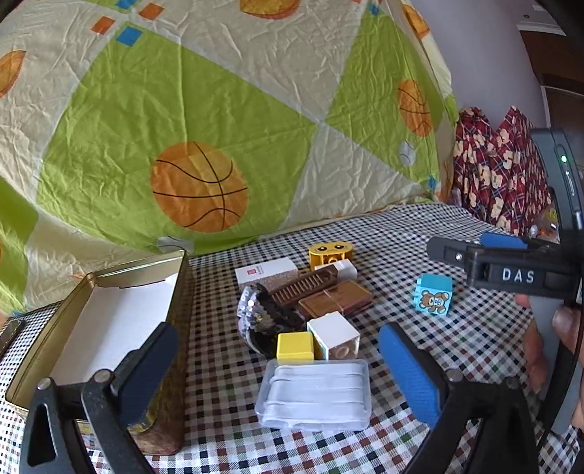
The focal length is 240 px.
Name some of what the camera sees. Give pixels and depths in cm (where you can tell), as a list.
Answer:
- open gold tin [99, 328]: 23.4 cm
- clear plastic case [315, 396]
- dark phone [2, 343]
- yellow block [294, 345]: 18.2 cm
- brown comb [304, 285]: 27.0 cm
- white block [334, 334]: 18.5 cm

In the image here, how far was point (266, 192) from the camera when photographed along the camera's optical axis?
1.373 feet

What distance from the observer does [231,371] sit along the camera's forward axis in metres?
0.188

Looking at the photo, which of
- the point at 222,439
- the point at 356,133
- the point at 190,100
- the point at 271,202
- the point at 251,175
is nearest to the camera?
the point at 222,439

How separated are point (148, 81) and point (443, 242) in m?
0.437

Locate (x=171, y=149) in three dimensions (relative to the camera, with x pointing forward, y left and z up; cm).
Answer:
(32.7, 18.6, 14.0)

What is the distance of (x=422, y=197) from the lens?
592mm

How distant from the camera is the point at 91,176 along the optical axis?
0.275 m

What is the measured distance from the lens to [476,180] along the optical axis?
0.602m

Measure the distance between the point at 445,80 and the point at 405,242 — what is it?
1.854ft

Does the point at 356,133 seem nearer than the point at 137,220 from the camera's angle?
No

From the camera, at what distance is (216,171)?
370 millimetres

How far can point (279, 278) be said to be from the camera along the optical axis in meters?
0.303

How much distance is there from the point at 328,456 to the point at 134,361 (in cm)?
13.7

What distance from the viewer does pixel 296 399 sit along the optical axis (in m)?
0.140

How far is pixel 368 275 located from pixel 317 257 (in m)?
0.074

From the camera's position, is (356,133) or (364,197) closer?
(356,133)

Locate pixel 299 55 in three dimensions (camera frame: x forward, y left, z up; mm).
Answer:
(366, -20, 348)
